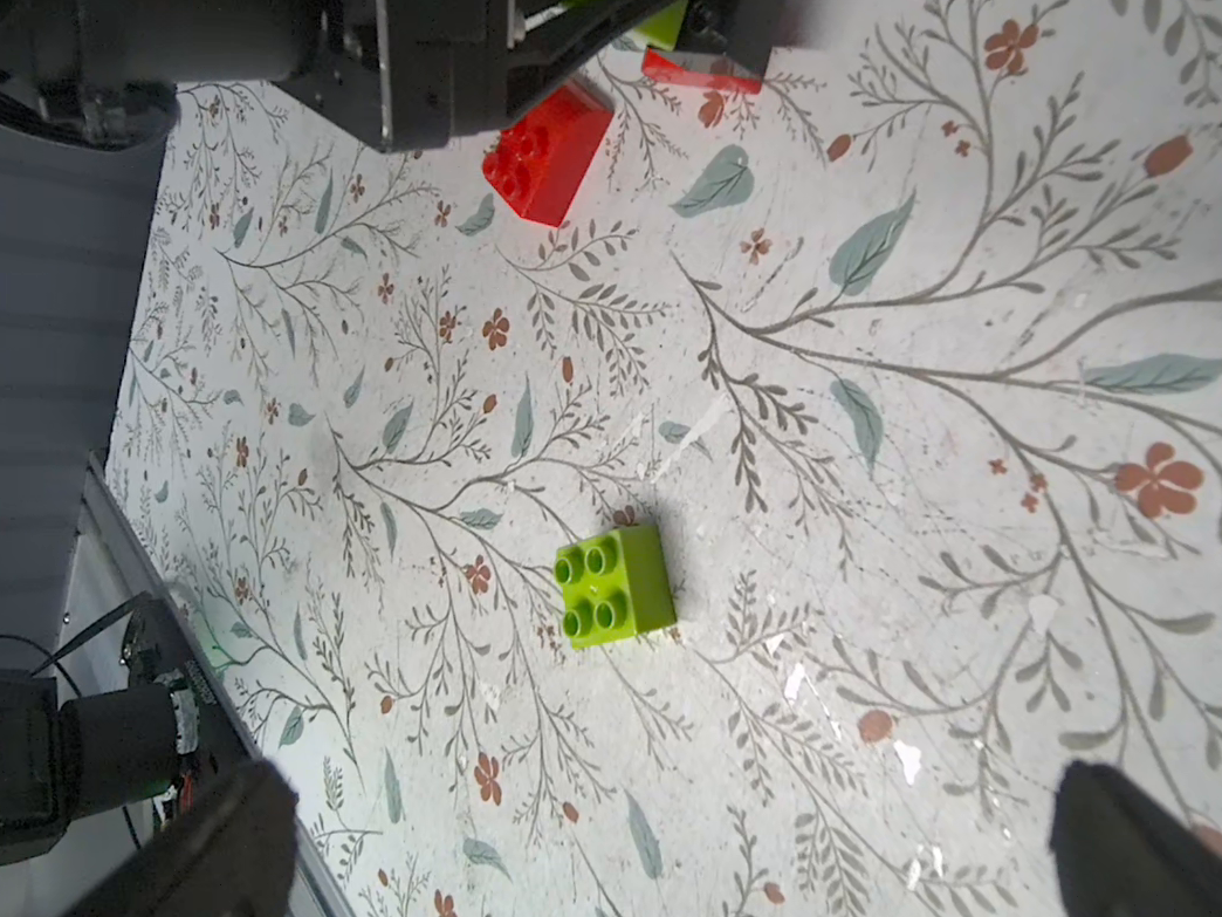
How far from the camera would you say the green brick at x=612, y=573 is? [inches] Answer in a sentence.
The distance between the lens and the green brick at x=612, y=573 is 10.1 in.
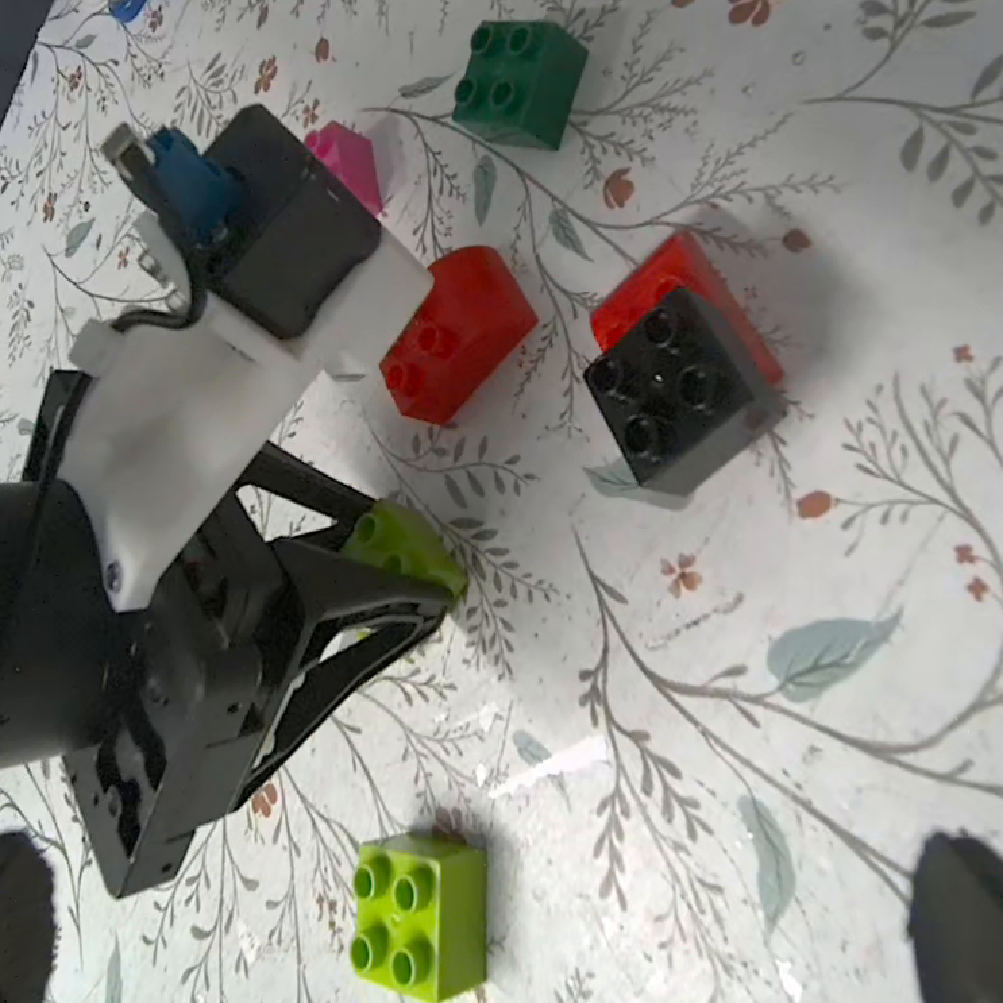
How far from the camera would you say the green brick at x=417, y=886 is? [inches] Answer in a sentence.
The distance between the lens and the green brick at x=417, y=886 is 9.4 in.
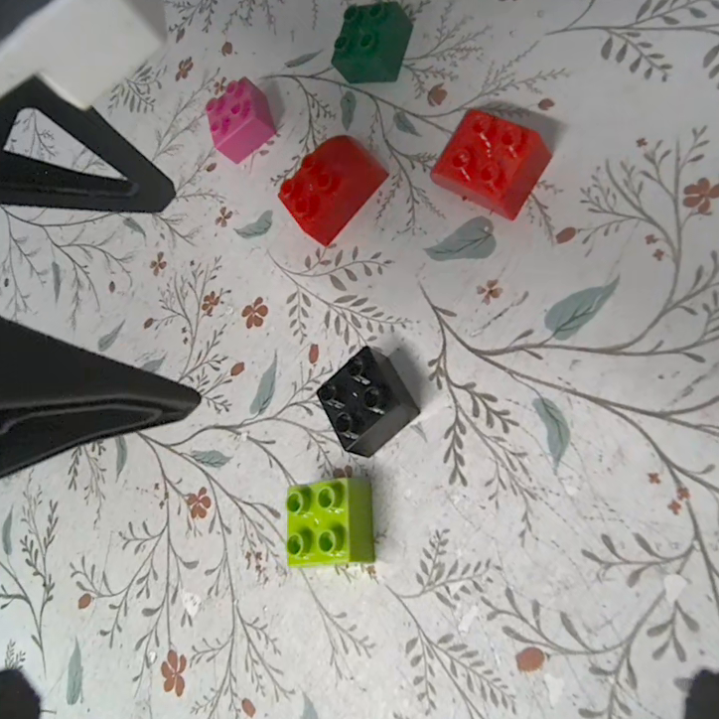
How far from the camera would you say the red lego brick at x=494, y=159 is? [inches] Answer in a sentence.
The distance between the lens and the red lego brick at x=494, y=159 is 11.3 in.
